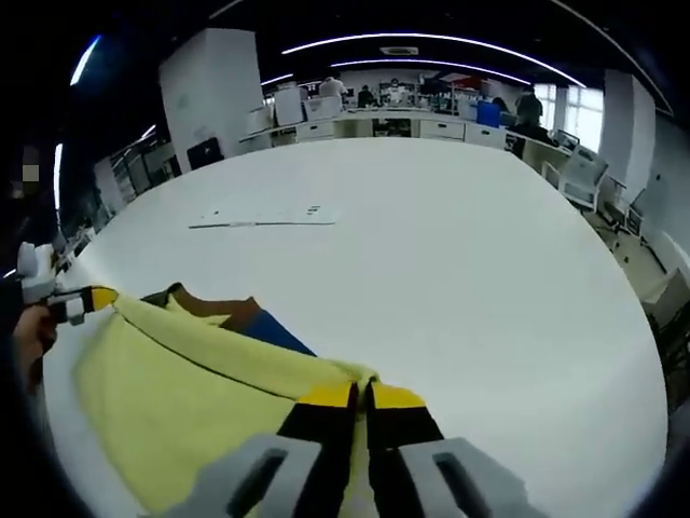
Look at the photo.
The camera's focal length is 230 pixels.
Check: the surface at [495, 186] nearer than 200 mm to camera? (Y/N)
N
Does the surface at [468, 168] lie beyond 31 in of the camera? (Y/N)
N
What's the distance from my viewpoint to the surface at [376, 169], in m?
~0.408 m
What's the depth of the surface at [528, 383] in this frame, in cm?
~10.8 cm
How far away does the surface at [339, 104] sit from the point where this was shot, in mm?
~1793 mm
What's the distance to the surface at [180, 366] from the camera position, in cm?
~13.1 cm
